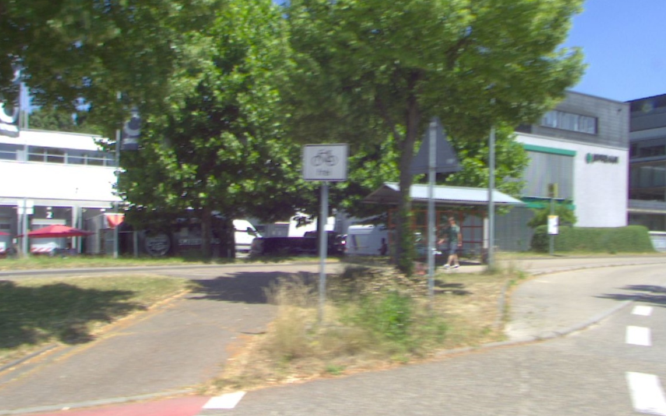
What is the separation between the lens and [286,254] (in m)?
22.6

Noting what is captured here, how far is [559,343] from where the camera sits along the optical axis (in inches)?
290

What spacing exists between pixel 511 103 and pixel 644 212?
68794 mm

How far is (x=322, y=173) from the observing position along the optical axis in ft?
24.0

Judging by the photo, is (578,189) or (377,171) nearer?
(377,171)

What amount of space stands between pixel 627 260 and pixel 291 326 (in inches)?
1048

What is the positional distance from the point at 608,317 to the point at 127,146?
1568cm

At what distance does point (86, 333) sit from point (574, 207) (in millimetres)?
35806

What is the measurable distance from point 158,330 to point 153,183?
1196cm

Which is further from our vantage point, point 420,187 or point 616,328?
point 420,187

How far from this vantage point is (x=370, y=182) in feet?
68.8

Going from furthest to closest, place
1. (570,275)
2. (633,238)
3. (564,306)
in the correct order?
(633,238) > (570,275) > (564,306)

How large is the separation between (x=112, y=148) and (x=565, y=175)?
1126 inches

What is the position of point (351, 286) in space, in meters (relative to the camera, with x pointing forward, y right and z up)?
(12.94, 0.41, -1.71)

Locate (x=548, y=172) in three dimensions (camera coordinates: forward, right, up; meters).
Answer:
(36.87, 13.33, 2.11)

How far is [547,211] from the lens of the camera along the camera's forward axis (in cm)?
3241

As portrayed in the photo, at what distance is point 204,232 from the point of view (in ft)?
70.2

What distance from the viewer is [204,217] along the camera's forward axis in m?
21.4

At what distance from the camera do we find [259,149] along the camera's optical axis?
60.6 feet

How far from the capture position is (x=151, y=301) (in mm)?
10263

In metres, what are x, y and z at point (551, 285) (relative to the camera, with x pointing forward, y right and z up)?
(15.80, 5.85, -2.01)

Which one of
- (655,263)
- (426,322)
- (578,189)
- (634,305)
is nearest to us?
(426,322)
